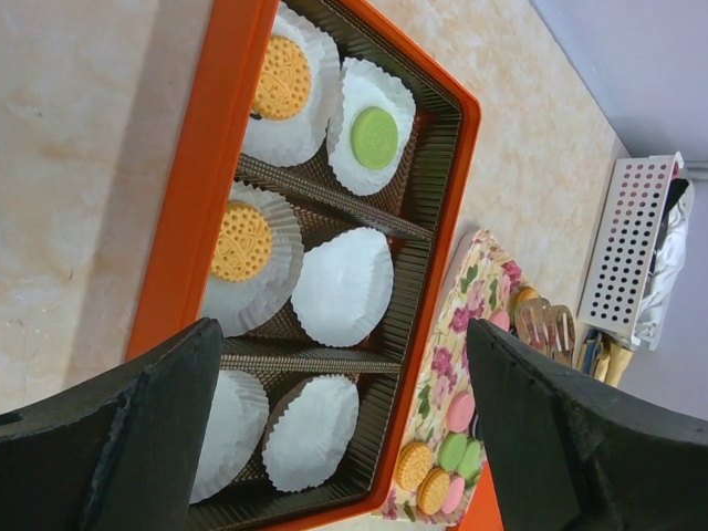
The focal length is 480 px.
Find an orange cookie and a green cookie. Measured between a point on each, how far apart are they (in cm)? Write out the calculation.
Orange cookie: pixel (414, 465), depth ≈ 46.9 cm
Green cookie: pixel (374, 132), depth ≈ 35.4 cm
Difference in the image plane ≈ 29.9 cm
Depth difference = 46.9 − 35.4 = 11.5 cm
Total distance = √(difference in the image plane² + depth difference²) = √(29.9² + 11.5²) = 32.0 cm
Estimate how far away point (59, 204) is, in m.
0.229
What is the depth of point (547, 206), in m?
0.614
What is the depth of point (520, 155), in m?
0.543
